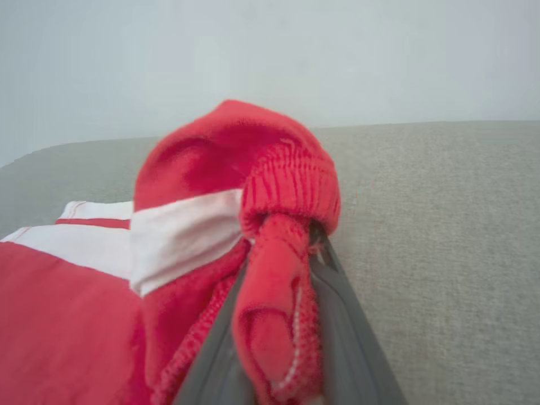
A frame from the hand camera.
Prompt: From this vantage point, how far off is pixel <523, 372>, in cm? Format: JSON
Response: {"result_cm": 9.2}

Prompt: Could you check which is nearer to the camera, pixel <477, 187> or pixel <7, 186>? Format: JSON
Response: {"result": "pixel <477, 187>"}

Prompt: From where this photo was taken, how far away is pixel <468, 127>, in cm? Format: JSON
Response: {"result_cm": 23.3}

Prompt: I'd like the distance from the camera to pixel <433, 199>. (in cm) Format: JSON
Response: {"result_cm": 16.7}

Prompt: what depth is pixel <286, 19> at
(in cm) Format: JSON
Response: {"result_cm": 37.3}

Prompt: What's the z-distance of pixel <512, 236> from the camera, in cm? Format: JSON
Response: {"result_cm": 13.3}

